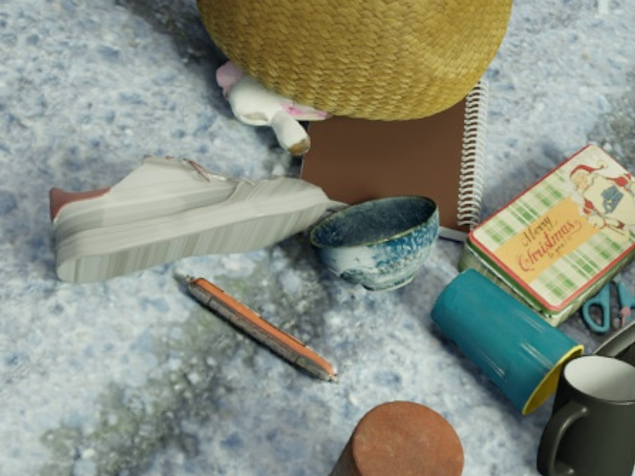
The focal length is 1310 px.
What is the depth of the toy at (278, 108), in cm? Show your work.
Edges: (219, 67), (320, 120)
Actual size parallel to the image plane ≈ 10.6 cm
Size in the image = √((320 − 219)² + (120 − 67)²) = 114 px
Distance = focal length × actual size ÷ size in the image = 1310 × 10.6 ÷ 114 = 121.8 cm
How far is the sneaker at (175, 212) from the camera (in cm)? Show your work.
Edges: (55, 261), (335, 203)
Actual size parallel to the image plane ≈ 23.7 cm
Size in the image = √((335 − 55)² + (261 − 203)²) = 286 px
Distance = focal length × actual size ÷ size in the image = 1310 × 23.7 ÷ 286 = 108.6 cm
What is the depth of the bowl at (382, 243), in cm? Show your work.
Edges: (308, 236), (438, 236)
Actual size parallel to the image plane ≈ 11.3 cm
Size in the image = 438 − 308 = 130 px
Distance = focal length × actual size ÷ size in the image = 1310 × 11.3 ÷ 130 = 113.9 cm
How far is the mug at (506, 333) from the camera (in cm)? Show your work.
Edges: (435, 301), (556, 387)
Actual size parallel to the image plane ≈ 12.9 cm
Size in the image = √((556 − 435)² + (387 − 301)²) = 148 px
Distance = focal length × actual size ÷ size in the image = 1310 × 12.9 ÷ 148 = 114.2 cm
